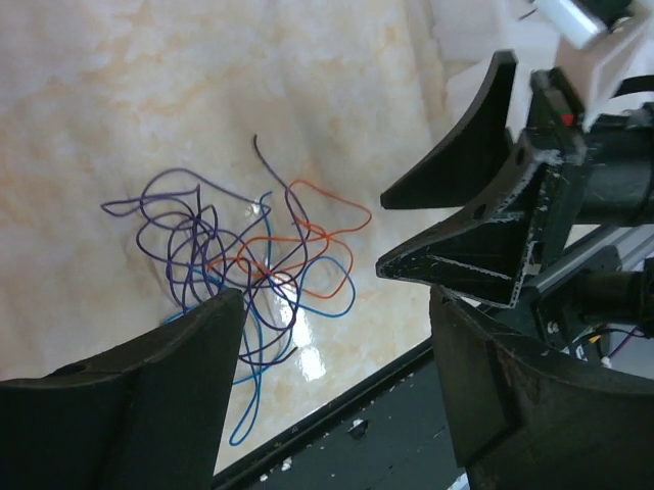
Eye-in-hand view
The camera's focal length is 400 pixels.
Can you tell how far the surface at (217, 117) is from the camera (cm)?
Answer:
28.1 cm
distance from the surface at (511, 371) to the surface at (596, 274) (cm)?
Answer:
48.4 cm
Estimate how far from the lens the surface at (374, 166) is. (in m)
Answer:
0.348 m
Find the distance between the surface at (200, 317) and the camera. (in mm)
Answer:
110 mm
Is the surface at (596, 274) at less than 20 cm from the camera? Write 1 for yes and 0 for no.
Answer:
0
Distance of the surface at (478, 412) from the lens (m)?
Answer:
0.096 m
